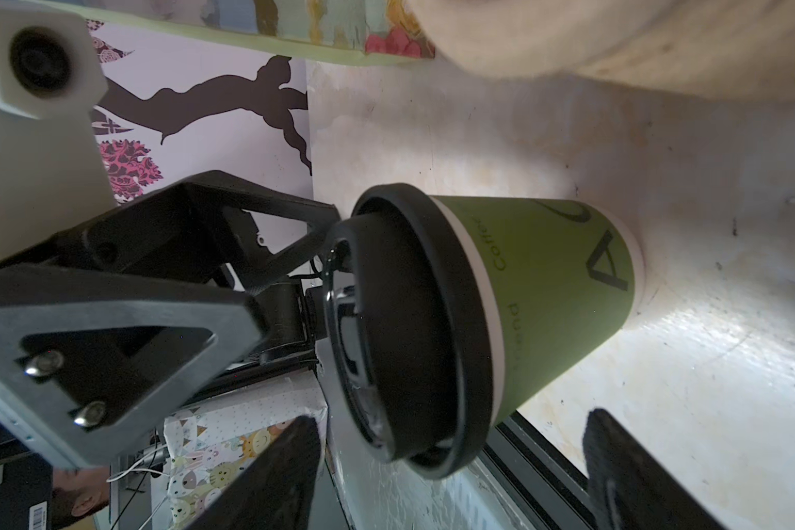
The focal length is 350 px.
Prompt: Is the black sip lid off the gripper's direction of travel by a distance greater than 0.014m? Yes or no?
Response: Yes

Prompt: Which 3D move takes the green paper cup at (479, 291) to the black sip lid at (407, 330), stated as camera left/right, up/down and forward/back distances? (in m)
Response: 0.018m to the left / 0.008m down / 0.005m back

